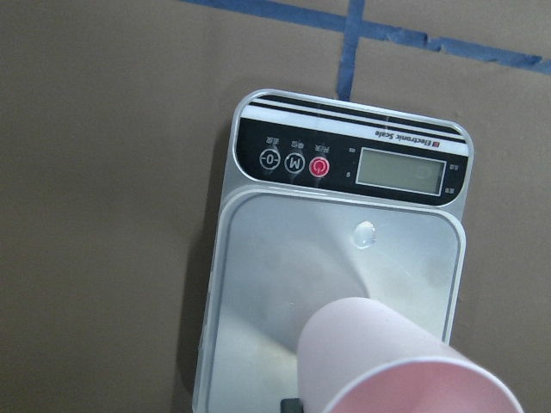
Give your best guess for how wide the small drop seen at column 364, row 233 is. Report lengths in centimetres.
1.4 cm
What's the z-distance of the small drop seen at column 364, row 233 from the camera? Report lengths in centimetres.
22.8 cm
